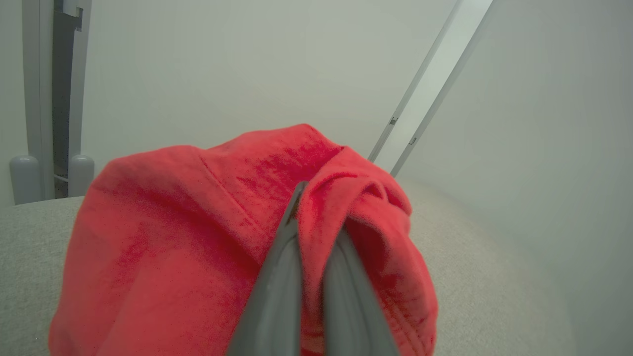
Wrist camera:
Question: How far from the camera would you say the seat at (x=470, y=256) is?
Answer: 44.7 cm

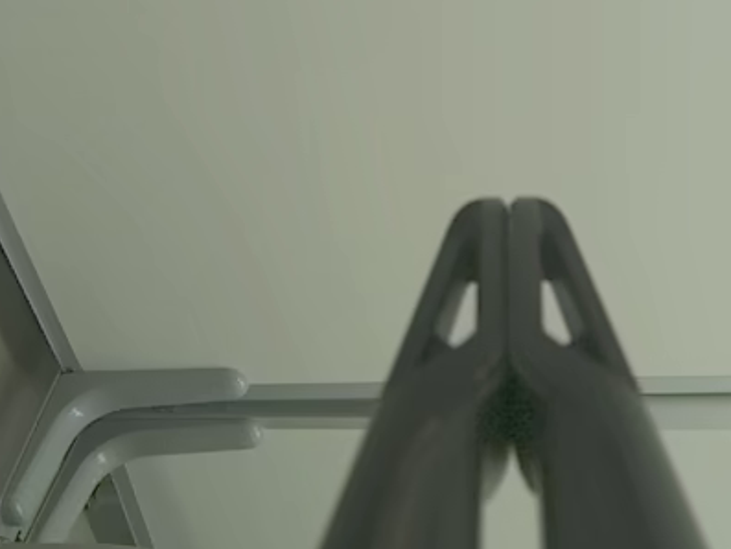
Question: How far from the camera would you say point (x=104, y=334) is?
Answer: 94.5 cm

